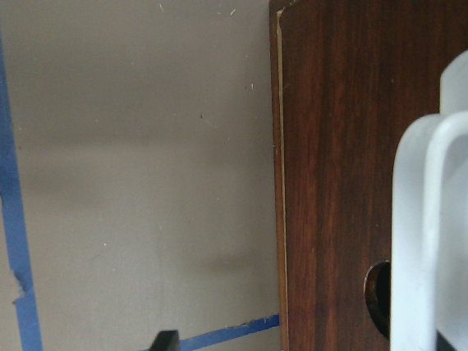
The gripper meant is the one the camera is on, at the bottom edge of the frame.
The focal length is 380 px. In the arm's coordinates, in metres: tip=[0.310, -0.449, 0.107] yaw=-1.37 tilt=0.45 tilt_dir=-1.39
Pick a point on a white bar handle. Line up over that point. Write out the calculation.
White bar handle: at (460, 205)
Going straight down, the gripper lands at: (210, 268)
Error right in the picture ≈ 0.044 m
Error up in the picture ≈ 0.056 m
Picture right, in the arm's axes = (cos(yaw), sin(yaw)) = (cos(-1.37), sin(-1.37)) = (0.199, -0.980)
Picture up, in the arm's axes = (-sin(yaw), cos(yaw)) = (0.980, 0.199)
Move = error right * picture right + error up * picture up = 0.044 * (0.199, -0.980) + 0.056 * (0.980, 0.199) = (0.064, -0.032) m
Goal = tip + move = (0.310, -0.449) + (0.064, -0.032) = (0.374, -0.481) m
Length of the move = sqrt(0.064^2 + (-0.032)^2) = 0.072 m
Lined up before the move (within 0.02 m)? 0.072 >= 0.02, so no
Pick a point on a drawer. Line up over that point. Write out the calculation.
Drawer: at (328, 163)
Going straight down, the gripper lands at: (210, 268)
Error right in the picture ≈ 0.051 m
Error up in the picture ≈ 0.071 m
Picture right, in the arm's axes = (cos(yaw), sin(yaw)) = (cos(-1.37), sin(-1.37)) = (0.199, -0.980)
Picture up, in the arm's axes = (-sin(yaw), cos(yaw)) = (0.980, 0.199)
Move = error right * picture right + error up * picture up = 0.051 * (0.199, -0.980) + 0.071 * (0.980, 0.199) = (0.080, -0.036) m
Goal = tip + move = (0.310, -0.449) + (0.080, -0.036) = (0.390, -0.485) m
Length of the move = sqrt(0.080^2 + (-0.036)^2) = 0.088 m
Lined up before the move (within 0.02 m)? 0.088 >= 0.02, so no
